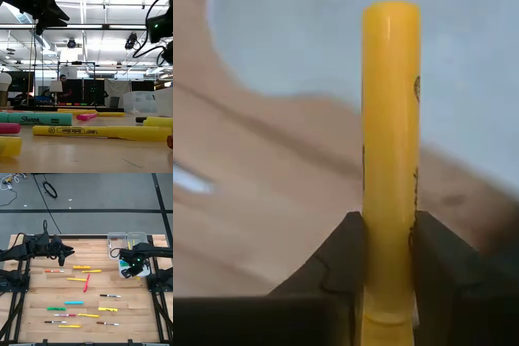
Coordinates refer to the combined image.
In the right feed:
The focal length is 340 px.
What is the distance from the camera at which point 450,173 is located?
0.210m

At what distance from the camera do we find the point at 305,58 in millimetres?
178

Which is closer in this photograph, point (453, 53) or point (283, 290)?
point (283, 290)

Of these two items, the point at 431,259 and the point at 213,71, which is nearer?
the point at 431,259

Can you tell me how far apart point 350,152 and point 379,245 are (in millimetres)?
120

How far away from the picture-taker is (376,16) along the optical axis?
9.2 centimetres

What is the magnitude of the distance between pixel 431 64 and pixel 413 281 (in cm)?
11.8

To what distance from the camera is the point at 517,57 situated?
0.526 feet

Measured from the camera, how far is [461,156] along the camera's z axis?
20.0cm

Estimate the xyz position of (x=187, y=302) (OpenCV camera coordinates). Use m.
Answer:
(-0.016, 0.014, 0.035)

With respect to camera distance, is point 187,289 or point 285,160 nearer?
point 285,160

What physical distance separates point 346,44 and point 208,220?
166 mm

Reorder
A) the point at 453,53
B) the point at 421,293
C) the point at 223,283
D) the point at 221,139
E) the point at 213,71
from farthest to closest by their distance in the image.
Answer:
the point at 223,283 > the point at 221,139 > the point at 213,71 > the point at 453,53 > the point at 421,293

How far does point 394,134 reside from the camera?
0.092 m

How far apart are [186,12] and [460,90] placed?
0.147 meters

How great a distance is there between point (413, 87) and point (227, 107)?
0.138 meters

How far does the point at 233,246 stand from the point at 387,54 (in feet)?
0.721

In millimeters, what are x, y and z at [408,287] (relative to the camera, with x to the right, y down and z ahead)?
(18, 32, 93)

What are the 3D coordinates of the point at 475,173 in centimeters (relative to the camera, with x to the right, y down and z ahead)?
(8.1, 0.0, 20.8)

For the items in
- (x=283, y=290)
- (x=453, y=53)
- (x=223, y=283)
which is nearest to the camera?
(x=283, y=290)

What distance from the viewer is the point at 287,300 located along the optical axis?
0.036 metres

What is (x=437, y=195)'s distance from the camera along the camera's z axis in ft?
0.724

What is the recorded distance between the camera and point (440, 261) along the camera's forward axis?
72mm
